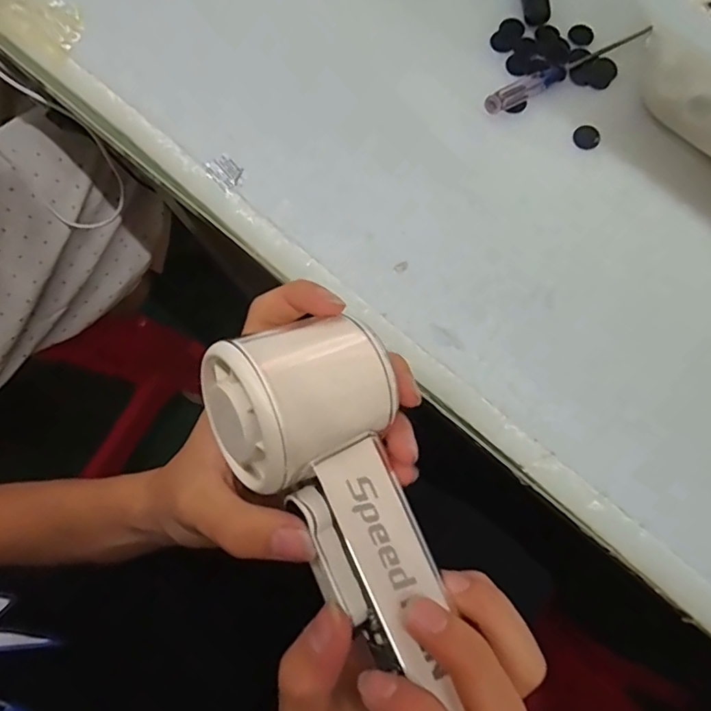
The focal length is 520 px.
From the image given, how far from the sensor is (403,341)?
280mm

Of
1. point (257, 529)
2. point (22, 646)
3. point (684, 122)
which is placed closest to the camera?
point (257, 529)

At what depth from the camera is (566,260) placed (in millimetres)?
289

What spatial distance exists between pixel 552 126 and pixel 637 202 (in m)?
0.066

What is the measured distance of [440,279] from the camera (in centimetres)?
28.8

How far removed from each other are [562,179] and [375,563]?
0.240 metres

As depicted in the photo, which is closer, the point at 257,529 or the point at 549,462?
the point at 257,529

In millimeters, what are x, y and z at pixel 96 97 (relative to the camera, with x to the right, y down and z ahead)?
(-159, -159, 318)

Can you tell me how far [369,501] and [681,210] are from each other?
0.815 feet

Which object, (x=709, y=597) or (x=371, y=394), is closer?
(x=371, y=394)

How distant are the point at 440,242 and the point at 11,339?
1.417 feet

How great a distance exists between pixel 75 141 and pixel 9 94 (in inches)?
8.50

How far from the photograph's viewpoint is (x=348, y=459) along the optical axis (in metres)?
0.189

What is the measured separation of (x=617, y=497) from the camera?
0.259 metres

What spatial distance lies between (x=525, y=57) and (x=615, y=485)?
10.04 inches

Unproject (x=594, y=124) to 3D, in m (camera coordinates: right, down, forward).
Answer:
(0.141, -0.136, 0.305)

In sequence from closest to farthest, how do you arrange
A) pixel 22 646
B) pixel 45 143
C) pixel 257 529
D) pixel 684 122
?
1. pixel 257 529
2. pixel 22 646
3. pixel 684 122
4. pixel 45 143

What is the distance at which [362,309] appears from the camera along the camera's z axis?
28.5 cm

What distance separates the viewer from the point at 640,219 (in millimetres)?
294

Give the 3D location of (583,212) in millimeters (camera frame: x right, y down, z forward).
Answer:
(130, -81, 295)

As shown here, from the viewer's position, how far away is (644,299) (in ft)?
0.921

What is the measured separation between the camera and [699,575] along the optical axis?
0.823 feet
